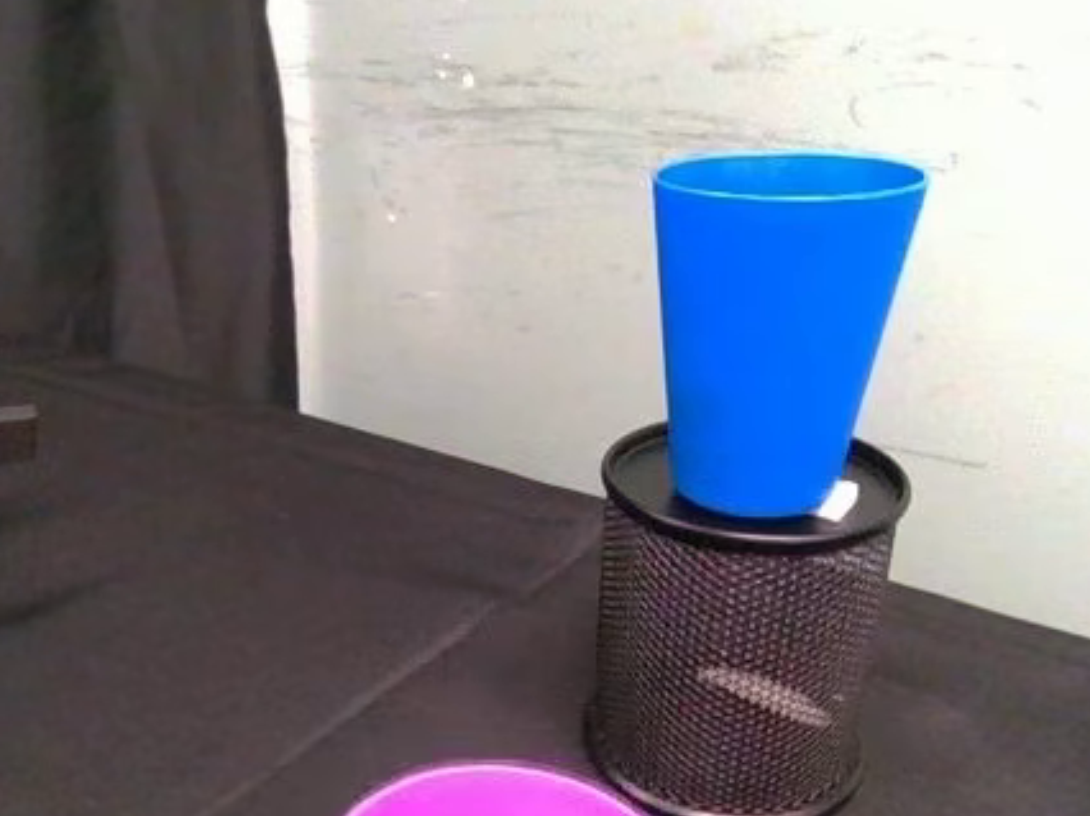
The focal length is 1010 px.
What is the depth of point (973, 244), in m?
0.629
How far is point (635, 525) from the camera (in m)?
0.273
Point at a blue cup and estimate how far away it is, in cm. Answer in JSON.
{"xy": [781, 244], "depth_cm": 21.8}
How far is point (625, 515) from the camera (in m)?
0.277
